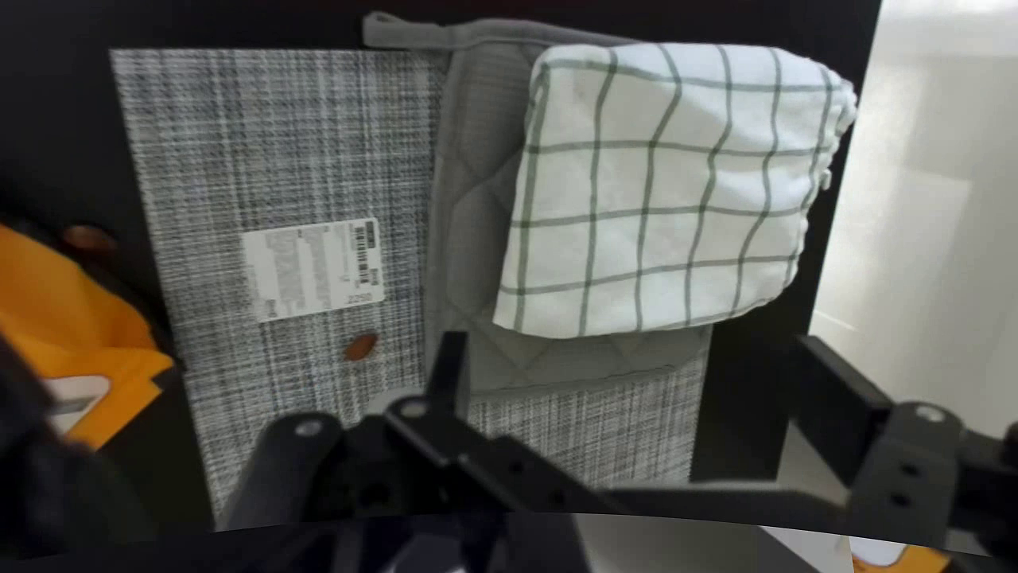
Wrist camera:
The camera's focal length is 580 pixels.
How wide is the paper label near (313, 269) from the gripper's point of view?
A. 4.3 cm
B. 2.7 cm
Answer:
A
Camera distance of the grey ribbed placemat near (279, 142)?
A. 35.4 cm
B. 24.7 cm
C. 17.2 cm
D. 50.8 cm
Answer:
B
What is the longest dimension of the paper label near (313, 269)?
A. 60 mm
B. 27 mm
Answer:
A
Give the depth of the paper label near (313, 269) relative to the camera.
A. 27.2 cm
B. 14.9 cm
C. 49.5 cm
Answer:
A
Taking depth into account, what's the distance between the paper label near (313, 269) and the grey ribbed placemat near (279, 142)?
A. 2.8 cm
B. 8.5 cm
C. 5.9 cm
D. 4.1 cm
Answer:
C
